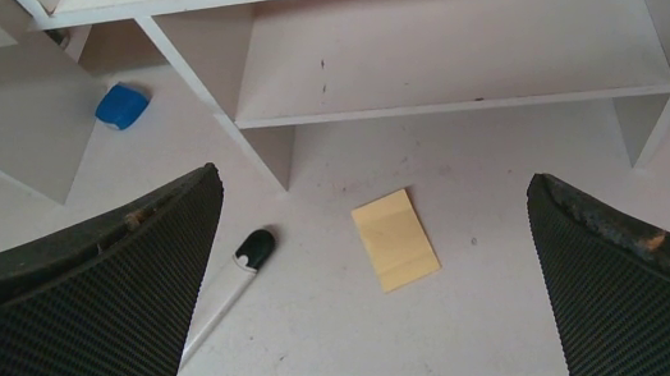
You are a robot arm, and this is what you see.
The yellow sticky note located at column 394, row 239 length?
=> 7.8 centimeters.
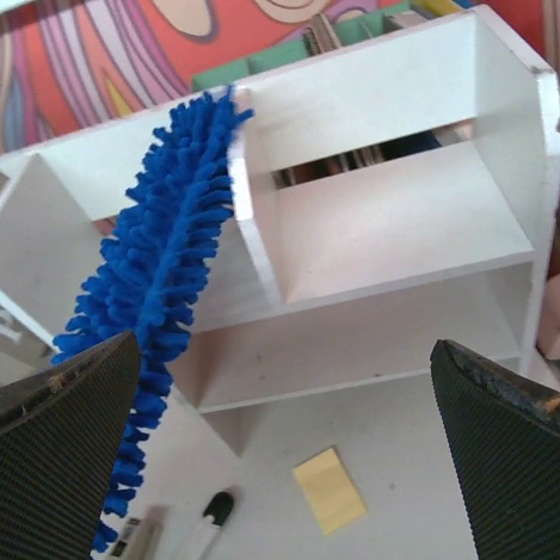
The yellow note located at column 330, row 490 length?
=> 7.6 centimeters.
